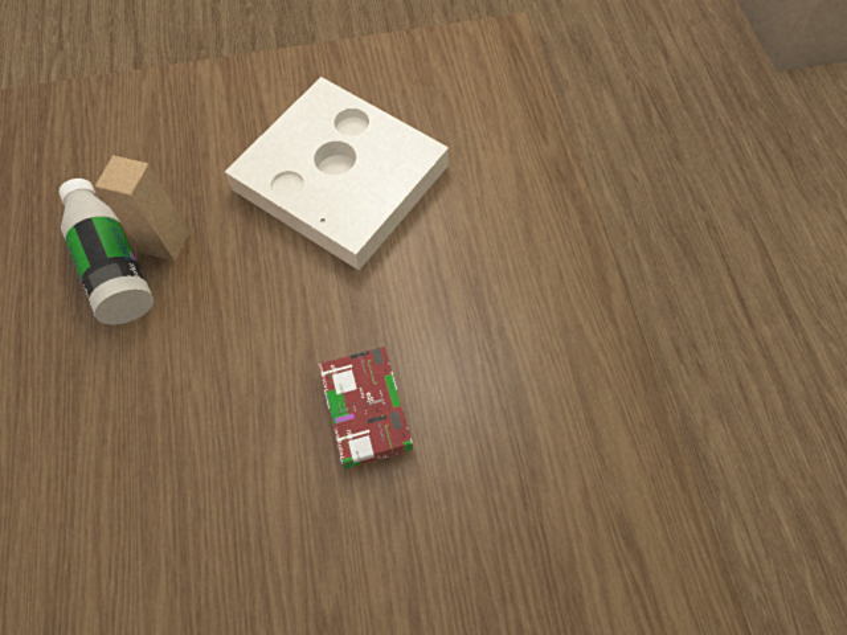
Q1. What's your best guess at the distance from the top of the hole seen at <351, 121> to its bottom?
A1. Around 1.3 centimetres.

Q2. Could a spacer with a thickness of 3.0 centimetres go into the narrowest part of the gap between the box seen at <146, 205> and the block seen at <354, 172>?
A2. Yes.

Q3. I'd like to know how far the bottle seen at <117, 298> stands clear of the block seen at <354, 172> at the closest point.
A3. Around 10.7 centimetres.

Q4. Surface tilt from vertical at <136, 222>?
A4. Around 0°.

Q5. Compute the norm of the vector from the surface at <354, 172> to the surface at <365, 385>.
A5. Around 21.5 centimetres.

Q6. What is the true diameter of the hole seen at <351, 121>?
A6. Around 3.6 centimetres.

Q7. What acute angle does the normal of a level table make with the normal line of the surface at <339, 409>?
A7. Around 0°.

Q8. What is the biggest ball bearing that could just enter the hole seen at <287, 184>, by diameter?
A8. Around 3.2 centimetres.

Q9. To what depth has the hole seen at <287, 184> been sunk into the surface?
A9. Around 0.6 centimetres.

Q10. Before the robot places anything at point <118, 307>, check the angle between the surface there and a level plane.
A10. Around 90°.

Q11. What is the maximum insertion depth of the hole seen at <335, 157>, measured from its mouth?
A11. Around 2.2 centimetres.

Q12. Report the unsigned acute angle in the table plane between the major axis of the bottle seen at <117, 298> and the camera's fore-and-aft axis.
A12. Around 28°.

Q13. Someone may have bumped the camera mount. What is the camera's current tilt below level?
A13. Around 65°.

